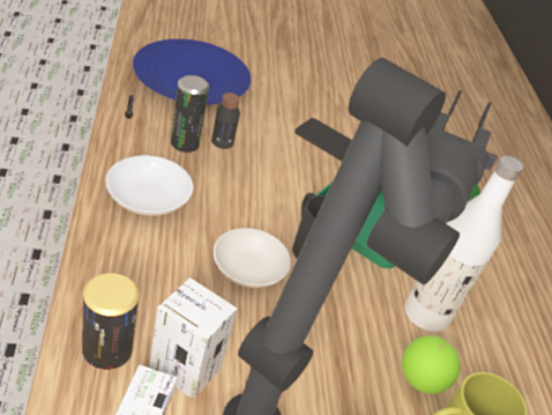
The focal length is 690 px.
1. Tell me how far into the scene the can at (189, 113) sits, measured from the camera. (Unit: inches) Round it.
47
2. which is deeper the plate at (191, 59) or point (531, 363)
plate at (191, 59)
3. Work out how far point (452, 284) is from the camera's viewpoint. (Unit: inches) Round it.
39
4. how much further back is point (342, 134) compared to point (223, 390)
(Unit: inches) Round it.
19
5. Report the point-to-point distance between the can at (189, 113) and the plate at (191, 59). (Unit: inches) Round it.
13
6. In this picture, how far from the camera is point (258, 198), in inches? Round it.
47
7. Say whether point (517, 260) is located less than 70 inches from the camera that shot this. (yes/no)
yes
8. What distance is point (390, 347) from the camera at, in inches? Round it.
40
